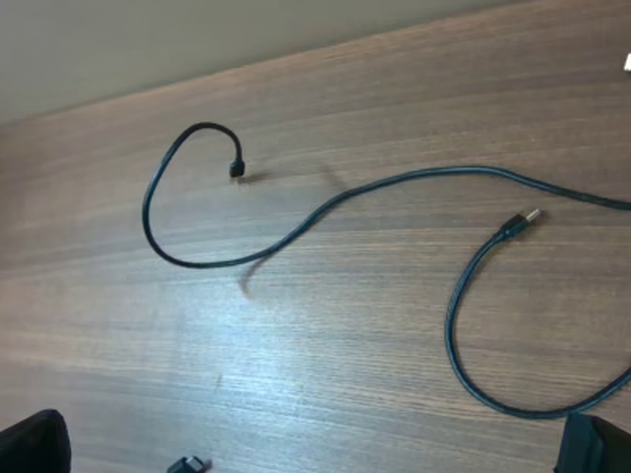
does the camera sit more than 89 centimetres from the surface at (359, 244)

no

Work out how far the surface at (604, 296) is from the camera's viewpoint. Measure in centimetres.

about 35.6 centimetres

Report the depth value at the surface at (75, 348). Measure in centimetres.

about 58.4 centimetres

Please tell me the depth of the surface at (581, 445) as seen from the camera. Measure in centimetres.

about 9.0 centimetres

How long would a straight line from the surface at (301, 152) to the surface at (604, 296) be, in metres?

about 0.315 metres

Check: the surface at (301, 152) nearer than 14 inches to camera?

no

